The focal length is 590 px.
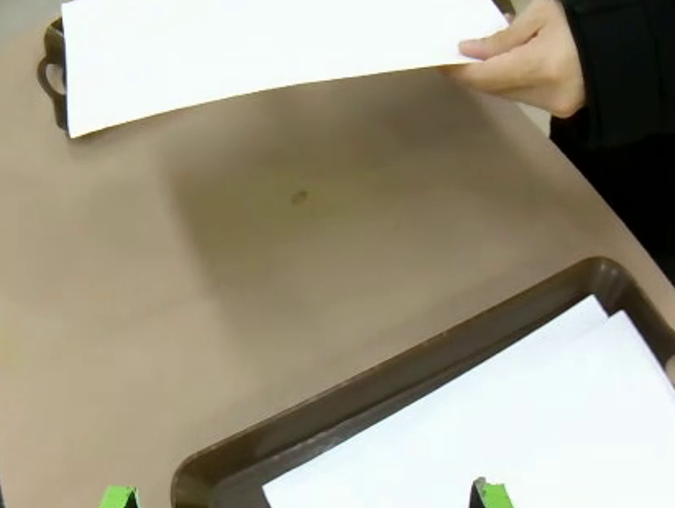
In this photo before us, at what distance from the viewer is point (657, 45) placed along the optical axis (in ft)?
1.120

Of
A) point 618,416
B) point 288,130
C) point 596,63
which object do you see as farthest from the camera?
point 288,130

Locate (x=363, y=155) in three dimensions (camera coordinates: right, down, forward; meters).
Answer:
(0.026, -0.095, 0.566)

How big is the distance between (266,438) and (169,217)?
253mm

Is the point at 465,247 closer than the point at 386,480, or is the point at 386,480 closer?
the point at 386,480

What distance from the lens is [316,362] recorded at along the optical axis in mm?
459

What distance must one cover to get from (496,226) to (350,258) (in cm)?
13.0

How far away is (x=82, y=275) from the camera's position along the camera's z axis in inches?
21.32

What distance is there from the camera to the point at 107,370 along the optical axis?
48.2 centimetres

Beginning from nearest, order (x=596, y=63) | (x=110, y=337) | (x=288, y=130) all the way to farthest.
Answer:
(x=596, y=63) < (x=110, y=337) < (x=288, y=130)

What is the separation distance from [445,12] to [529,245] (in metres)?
0.207

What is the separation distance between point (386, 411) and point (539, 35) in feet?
0.936

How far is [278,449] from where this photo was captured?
0.416 metres

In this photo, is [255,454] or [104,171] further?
[104,171]

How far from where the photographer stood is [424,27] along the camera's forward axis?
0.383 meters

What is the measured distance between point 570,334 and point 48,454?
444mm

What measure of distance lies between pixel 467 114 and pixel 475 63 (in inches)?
8.41

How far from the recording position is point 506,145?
1.799 ft

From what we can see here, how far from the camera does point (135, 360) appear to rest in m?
0.483

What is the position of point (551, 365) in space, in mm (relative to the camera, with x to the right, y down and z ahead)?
(162, 81, 423)

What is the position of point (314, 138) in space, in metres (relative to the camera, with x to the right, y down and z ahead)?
(-0.022, -0.115, 0.586)

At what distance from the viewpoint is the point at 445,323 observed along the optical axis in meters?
0.460

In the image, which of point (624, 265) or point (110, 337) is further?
point (110, 337)
